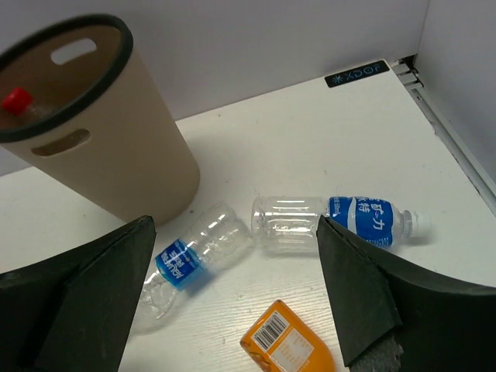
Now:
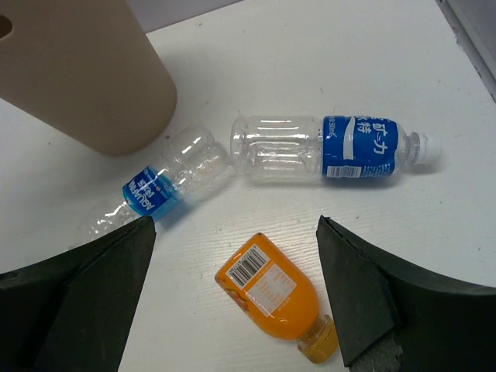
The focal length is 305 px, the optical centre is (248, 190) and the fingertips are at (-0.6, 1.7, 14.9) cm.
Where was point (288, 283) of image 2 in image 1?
[307, 346]
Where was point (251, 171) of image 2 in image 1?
[267, 243]
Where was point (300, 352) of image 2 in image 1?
out of view
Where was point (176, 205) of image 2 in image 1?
[201, 274]
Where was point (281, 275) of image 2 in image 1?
[300, 339]
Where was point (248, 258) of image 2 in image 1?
[271, 323]
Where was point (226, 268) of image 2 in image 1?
[251, 333]
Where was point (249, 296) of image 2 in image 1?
[272, 359]
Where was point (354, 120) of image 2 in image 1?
[355, 201]
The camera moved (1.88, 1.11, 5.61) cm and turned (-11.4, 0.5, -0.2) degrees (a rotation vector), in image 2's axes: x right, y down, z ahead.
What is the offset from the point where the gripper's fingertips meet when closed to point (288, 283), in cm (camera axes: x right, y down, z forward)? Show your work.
Same point in image 1: (307, 346)
Lens distortion: small, but the point shifts too little to triangulate reliably
Depth by eye ~ 25.8 cm
Right of the camera = (x - centre x) * depth / focal length = (288 - 248) * 25.8 / 305 = 3.4 cm
Down from the camera = (y - centre y) * depth / focal length = (283 - 190) * 25.8 / 305 = 7.9 cm
Offset = (right, down, depth) - fingertips = (3.4, 7.9, 25.8) - (-0.6, 1.7, 14.9) = (4.0, 6.2, 10.9) cm
Is that point where the fingertips would close? no
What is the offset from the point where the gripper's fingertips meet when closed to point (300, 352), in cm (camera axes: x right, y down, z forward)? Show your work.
Same point in image 1: out of view, so can't triangulate
Depth by eye ~ 29.1 cm
Right of the camera = (x - centre x) * depth / focal length = (300 - 248) * 29.1 / 305 = 5.0 cm
Down from the camera = (y - centre y) * depth / focal length = (352 - 190) * 29.1 / 305 = 15.5 cm
Offset = (right, down, depth) - fingertips = (5.0, 15.5, 29.1) - (-0.6, 1.7, 14.9) = (5.6, 13.8, 14.2) cm
Is that point where the fingertips would close? no
